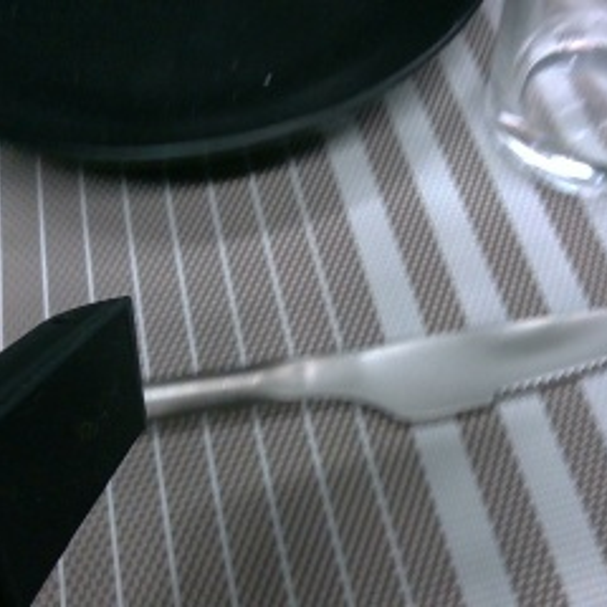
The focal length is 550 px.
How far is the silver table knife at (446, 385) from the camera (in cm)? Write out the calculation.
Physical span: about 2.1 cm
Opposite edges: (438, 335), (451, 414)
Span in pixels = sqrt((451 - 438)^2 + (414 - 335)^2) = 80 px
Depth = focal length * physical span / span in pixels = 550 * 2.1 / 80 = 14.4 cm
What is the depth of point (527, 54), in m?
0.19
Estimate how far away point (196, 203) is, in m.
0.17
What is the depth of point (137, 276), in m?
0.16
